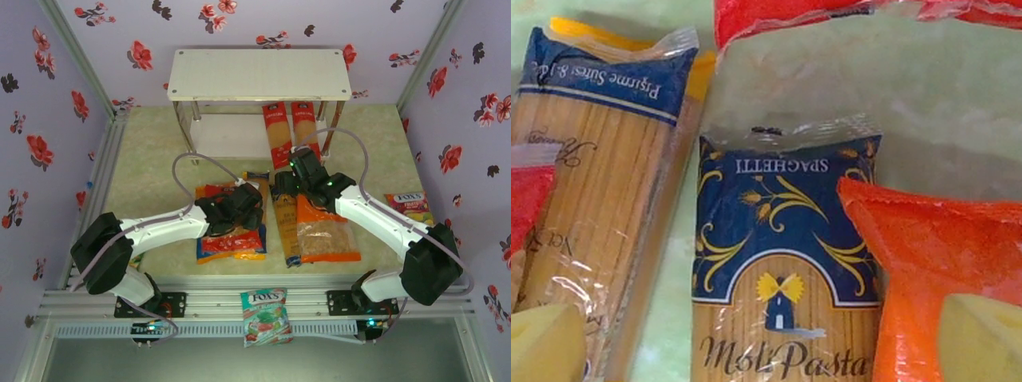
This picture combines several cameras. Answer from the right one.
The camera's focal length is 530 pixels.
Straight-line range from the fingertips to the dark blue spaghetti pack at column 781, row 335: 12 centimetres.
